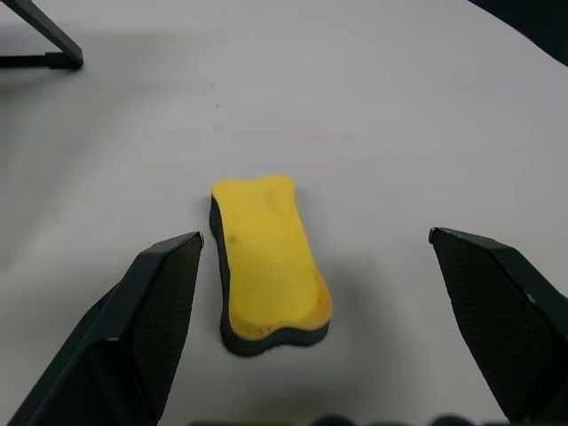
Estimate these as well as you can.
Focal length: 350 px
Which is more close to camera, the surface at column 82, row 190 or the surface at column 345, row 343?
the surface at column 345, row 343

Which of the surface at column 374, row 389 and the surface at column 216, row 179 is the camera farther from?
the surface at column 216, row 179

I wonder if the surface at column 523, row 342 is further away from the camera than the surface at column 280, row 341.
no

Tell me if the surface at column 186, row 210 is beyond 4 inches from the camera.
yes

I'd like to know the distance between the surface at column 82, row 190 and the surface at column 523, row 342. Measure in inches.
6.1 inches

